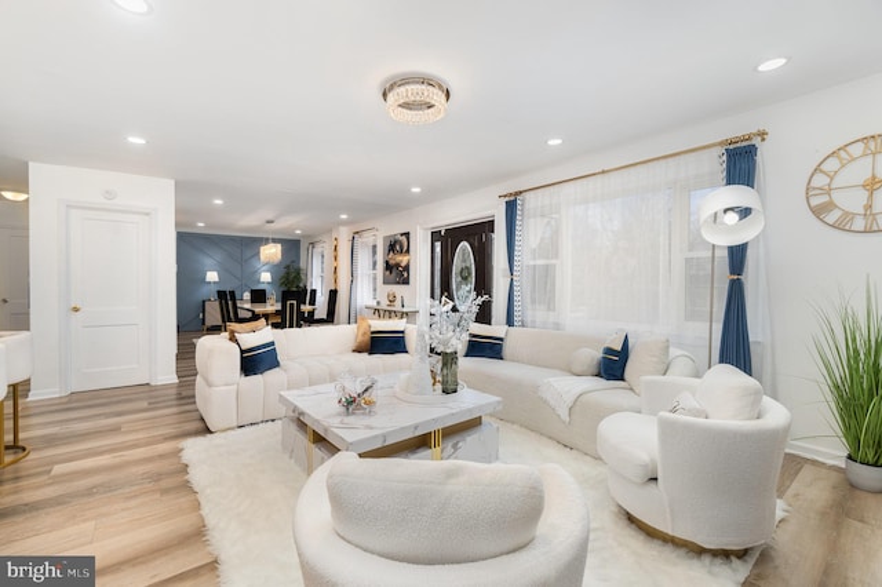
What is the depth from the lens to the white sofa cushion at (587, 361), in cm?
346.7
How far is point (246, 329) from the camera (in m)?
3.778
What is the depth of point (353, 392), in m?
2.486
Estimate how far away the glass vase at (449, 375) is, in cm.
280.9
